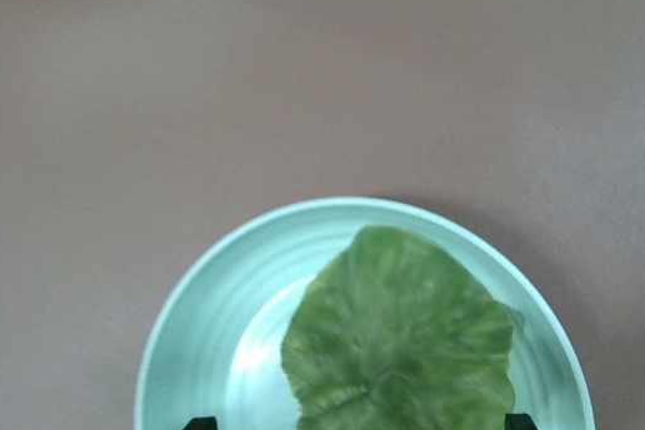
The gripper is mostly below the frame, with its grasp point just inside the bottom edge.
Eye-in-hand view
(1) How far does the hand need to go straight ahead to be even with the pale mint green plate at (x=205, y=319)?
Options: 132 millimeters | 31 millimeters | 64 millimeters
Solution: 64 millimeters
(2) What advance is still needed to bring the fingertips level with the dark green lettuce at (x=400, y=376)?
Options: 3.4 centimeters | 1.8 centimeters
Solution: 3.4 centimeters
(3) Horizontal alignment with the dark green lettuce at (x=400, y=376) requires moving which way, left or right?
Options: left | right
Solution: right
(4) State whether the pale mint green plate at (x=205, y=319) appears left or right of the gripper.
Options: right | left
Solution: left
